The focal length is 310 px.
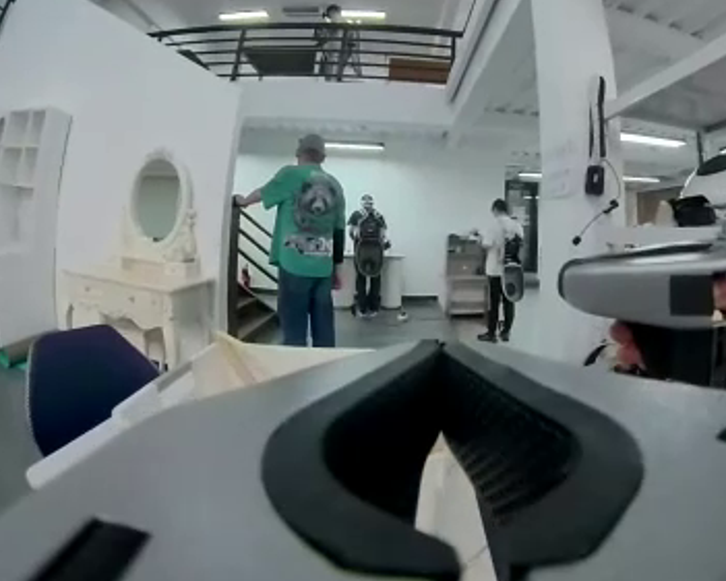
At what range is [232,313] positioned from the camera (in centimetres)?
235.8

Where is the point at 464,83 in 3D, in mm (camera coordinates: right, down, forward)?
(882, -1884, 2325)

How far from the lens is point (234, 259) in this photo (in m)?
2.279

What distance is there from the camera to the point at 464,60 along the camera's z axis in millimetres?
2090

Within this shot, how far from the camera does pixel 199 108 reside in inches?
74.56

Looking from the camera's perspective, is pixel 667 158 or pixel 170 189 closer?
pixel 170 189

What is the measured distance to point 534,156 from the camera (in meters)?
4.135

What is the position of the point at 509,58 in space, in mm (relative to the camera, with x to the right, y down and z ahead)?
(953, -1539, 1543)

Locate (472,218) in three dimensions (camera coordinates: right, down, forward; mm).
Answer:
(1616, -1036, 4362)

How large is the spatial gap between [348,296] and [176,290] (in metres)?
2.807

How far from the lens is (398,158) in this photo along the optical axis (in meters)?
4.242

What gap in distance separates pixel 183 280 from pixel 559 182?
2133 mm

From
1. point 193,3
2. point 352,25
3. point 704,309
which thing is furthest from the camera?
point 193,3

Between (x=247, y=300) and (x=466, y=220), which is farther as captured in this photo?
(x=466, y=220)

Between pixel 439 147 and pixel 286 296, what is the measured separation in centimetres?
345.2

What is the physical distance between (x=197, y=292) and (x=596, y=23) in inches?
100.05

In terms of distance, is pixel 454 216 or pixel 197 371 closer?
pixel 197 371

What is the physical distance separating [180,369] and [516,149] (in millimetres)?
4982

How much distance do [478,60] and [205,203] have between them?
226.5 centimetres

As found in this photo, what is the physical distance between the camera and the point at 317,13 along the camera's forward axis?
501.4cm

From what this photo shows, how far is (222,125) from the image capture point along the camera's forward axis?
1914mm

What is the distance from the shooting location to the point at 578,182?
83.4 centimetres

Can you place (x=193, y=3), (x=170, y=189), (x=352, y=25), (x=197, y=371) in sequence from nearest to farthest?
(x=197, y=371), (x=170, y=189), (x=352, y=25), (x=193, y=3)
